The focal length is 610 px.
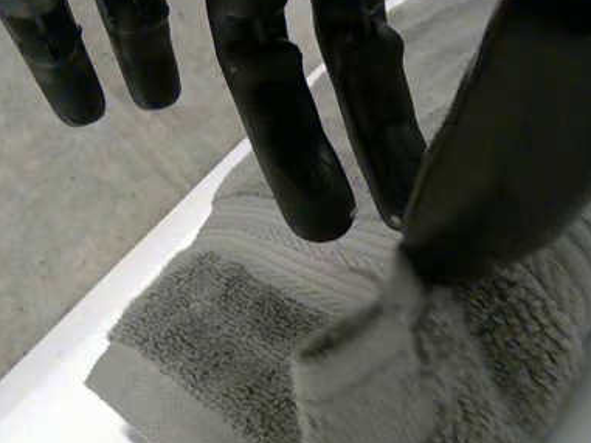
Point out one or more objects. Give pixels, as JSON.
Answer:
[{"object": "towel", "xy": [458, 369]}]

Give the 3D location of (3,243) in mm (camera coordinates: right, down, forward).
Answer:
(-268, 22, 578)

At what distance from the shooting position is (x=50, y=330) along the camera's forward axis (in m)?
0.586

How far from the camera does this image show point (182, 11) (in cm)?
67.2

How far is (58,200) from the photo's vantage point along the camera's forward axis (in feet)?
1.975

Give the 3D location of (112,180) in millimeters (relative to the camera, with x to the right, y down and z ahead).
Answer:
(-182, -40, 628)

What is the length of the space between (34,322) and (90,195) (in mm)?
133

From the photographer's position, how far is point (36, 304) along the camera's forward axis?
587mm

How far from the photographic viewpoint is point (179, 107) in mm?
664

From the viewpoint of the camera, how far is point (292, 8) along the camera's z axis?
0.733m

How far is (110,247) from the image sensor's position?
62.2cm

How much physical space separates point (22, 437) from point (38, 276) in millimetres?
275

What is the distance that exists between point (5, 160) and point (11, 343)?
0.169 meters

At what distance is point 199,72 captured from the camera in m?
0.677
